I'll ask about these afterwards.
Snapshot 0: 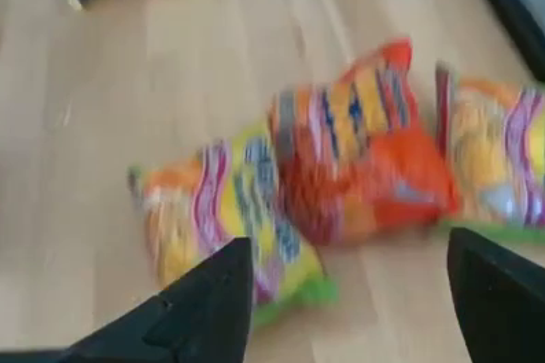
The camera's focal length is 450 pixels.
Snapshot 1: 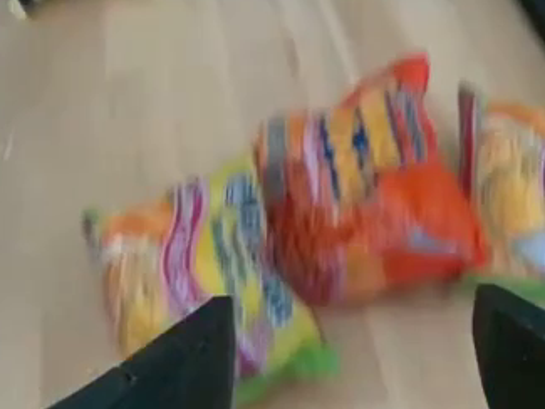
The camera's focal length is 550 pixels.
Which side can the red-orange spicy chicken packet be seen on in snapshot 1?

Right

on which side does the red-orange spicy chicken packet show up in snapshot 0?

Right

